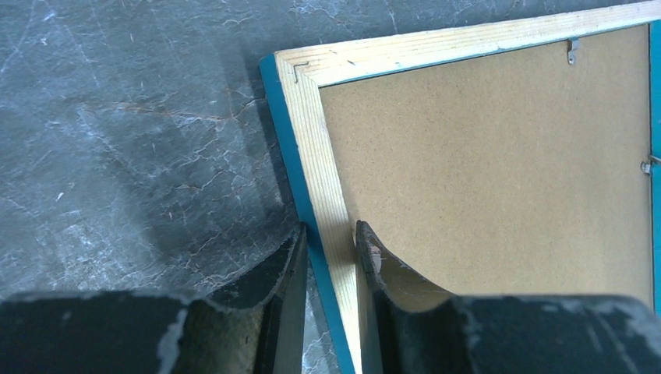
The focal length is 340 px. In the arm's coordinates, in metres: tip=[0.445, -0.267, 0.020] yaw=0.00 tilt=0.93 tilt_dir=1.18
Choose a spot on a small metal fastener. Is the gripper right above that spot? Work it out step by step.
Small metal fastener: at (572, 42)
Spot straight below the gripper: (331, 229)
Gap right in the image ≈ 0.174 m
Gap up in the image ≈ 0.110 m
Image right, in the arm's axes = (cos(yaw), sin(yaw)) = (cos(0.00), sin(0.00)) = (1.000, 0.000)
Image up, in the arm's axes = (-sin(yaw), cos(yaw)) = (0.000, 1.000)
Move = gap right × image right + gap up × image up = 0.174 × (1.000, 0.000) + 0.110 × (0.000, 1.000) = (0.174, 0.110) m
Goal = tip + move = (0.445, -0.267) + (0.174, 0.110) = (0.619, -0.157) m
Length of the move = √(0.174² + 0.110²) = 0.206 m
Lined up (within 0.02 m)? 0.206 ≥ 0.02, so no
